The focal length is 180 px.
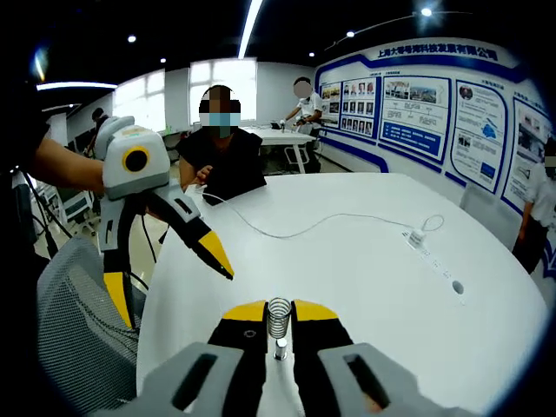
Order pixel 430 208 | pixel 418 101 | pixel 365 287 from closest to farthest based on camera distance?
pixel 365 287, pixel 430 208, pixel 418 101

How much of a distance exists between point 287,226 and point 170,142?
4.65m

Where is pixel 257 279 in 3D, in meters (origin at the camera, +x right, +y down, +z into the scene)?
(-0.040, 0.109, 0.296)

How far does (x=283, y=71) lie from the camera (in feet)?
11.59

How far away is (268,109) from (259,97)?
14.99 inches

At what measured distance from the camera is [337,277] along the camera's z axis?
0.982 ft

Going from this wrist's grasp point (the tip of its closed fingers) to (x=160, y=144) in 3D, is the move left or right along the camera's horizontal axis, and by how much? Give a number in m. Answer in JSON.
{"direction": "left", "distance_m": 0.121}

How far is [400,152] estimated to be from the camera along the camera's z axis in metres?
2.02

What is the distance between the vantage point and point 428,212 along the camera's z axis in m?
0.52

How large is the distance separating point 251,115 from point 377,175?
4001 mm

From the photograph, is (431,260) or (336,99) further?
(336,99)

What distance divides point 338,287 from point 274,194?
0.38m

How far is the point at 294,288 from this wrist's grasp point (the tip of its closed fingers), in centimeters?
16.6

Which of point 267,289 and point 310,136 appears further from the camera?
point 310,136

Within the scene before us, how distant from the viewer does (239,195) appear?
587 millimetres

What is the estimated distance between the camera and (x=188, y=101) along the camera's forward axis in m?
3.40

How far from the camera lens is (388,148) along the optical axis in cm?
221.6

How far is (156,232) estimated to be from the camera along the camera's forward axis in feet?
5.42

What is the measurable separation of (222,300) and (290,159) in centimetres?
232.3

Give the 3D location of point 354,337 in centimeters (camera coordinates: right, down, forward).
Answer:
(10.3, 17.0, 19.8)

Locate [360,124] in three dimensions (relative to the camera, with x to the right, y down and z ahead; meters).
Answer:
(1.381, -1.561, 2.678)

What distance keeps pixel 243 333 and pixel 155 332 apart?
239mm

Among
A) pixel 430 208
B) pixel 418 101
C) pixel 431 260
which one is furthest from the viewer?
pixel 418 101

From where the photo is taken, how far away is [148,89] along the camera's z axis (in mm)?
2838

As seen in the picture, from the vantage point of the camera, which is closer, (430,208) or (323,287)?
(323,287)

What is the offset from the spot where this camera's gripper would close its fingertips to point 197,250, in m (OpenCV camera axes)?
(-0.084, -0.028, 0.035)

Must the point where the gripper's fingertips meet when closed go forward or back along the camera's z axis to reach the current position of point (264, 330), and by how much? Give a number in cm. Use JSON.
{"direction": "back", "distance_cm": 5.6}
